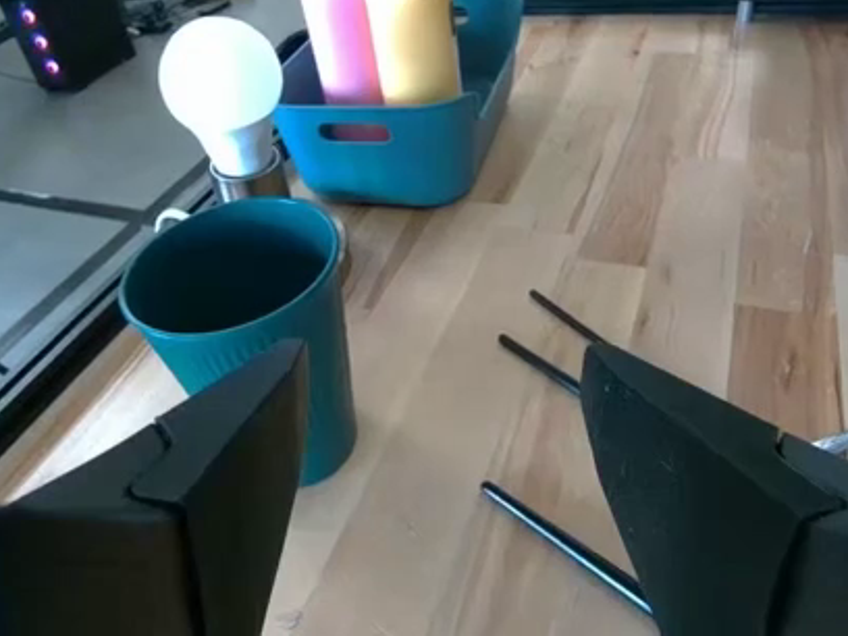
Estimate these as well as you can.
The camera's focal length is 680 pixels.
Vertical direction only, in the image: which way is the dark teal cup seen at column 231, row 281 from the white light bulb seen at column 223, row 77, up or down? -> Down
Does the white light bulb seen at column 223, row 77 have a width above 10 cm? True or false? -> False
